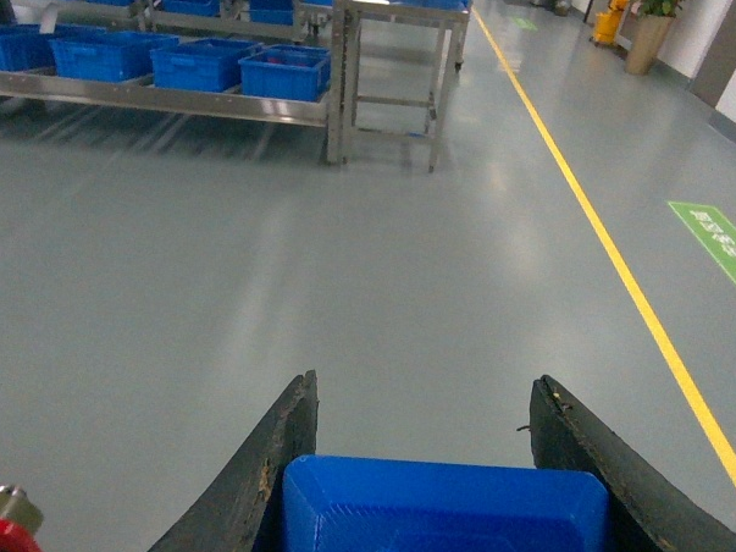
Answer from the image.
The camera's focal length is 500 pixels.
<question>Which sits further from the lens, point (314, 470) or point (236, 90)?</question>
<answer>Point (236, 90).</answer>
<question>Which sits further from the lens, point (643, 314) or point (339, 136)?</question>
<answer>Point (339, 136).</answer>
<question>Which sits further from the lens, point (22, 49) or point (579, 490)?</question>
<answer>Point (22, 49).</answer>
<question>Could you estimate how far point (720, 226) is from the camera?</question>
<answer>Approx. 2.46 metres.</answer>
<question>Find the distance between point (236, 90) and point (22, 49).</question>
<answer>Approx. 0.96 metres.</answer>
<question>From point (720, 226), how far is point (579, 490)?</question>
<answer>Approx. 2.99 metres.</answer>
